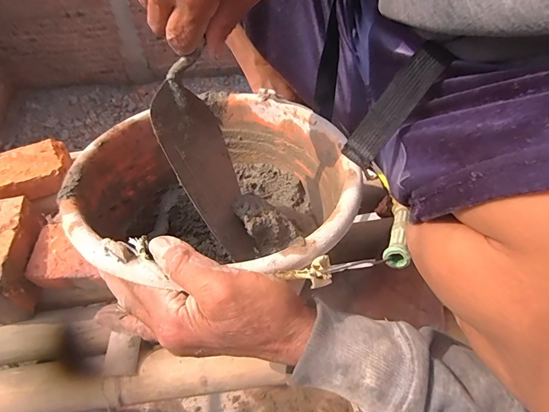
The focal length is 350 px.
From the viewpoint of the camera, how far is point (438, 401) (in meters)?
0.23

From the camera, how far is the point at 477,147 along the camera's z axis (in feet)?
0.50

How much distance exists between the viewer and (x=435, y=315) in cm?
42.5

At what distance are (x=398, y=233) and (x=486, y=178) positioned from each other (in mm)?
151

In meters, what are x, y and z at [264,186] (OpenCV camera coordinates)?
(-0.014, -0.025, 0.454)

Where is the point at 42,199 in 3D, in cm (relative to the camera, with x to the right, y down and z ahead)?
(-36.5, -1.0, 52.9)

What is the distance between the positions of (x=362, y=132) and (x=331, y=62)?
0.507ft

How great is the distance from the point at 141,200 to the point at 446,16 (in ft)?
1.16

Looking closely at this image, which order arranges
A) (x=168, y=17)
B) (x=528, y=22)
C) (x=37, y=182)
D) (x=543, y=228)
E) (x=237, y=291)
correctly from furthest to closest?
(x=37, y=182) → (x=168, y=17) → (x=237, y=291) → (x=528, y=22) → (x=543, y=228)

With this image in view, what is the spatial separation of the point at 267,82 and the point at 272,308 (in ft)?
1.21

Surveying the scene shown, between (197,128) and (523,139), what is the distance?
23.9 cm

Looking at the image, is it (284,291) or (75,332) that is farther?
(75,332)

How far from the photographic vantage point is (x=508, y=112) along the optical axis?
0.15 m

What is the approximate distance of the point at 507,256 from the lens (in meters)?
0.14

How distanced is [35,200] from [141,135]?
10.04 inches

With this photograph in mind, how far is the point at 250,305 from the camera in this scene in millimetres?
215

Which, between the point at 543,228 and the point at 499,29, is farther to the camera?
the point at 499,29

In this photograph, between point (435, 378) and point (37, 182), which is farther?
point (37, 182)

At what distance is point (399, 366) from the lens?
0.763ft

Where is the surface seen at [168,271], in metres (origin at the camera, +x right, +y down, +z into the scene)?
(-0.070, 0.043, 0.228)

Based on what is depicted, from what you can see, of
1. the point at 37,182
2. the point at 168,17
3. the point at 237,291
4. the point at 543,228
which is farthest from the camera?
the point at 37,182

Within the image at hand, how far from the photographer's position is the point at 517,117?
143mm

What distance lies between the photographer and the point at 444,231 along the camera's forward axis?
0.582 feet
